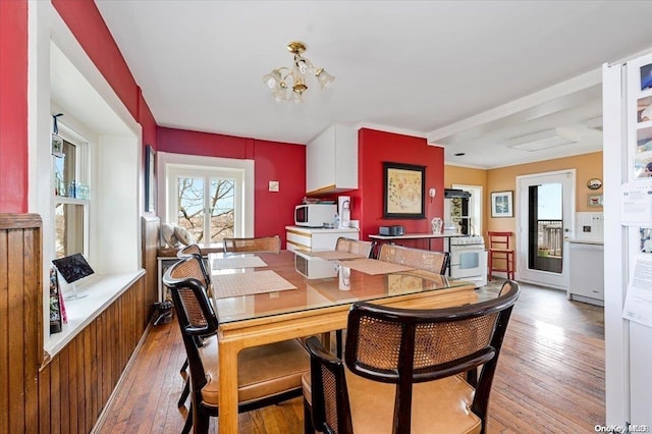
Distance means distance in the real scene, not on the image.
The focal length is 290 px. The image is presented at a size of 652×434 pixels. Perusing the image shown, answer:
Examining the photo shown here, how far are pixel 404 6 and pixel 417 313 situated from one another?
1744mm

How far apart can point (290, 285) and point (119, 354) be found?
1.46 metres

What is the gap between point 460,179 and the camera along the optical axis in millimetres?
5945

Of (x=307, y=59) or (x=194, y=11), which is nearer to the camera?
(x=194, y=11)

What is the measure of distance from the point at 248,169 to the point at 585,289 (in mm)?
4990

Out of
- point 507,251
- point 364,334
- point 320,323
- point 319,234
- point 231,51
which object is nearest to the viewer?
point 364,334

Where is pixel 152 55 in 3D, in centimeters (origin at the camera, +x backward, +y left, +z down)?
(-210, 128, -119)

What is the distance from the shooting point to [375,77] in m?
2.47

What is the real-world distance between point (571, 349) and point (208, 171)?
4.54 metres

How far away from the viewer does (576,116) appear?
3227 mm

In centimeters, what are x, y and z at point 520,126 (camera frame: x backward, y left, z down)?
(-365, -248, -115)

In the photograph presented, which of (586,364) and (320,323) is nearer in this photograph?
(320,323)

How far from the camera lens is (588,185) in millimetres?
4684

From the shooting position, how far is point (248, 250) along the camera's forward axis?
2.80 meters

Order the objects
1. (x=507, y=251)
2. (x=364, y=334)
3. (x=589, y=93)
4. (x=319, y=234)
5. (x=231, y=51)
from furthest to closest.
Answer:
1. (x=507, y=251)
2. (x=319, y=234)
3. (x=589, y=93)
4. (x=231, y=51)
5. (x=364, y=334)

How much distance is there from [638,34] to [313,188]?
3441mm

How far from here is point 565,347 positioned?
244cm

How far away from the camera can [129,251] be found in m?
2.32

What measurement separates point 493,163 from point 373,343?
6240 mm

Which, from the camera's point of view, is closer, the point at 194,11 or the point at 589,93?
the point at 194,11

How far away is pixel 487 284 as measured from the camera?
4.96 metres

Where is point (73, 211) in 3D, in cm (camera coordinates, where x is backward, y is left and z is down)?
(-203, 179, -4)

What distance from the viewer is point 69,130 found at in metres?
1.89
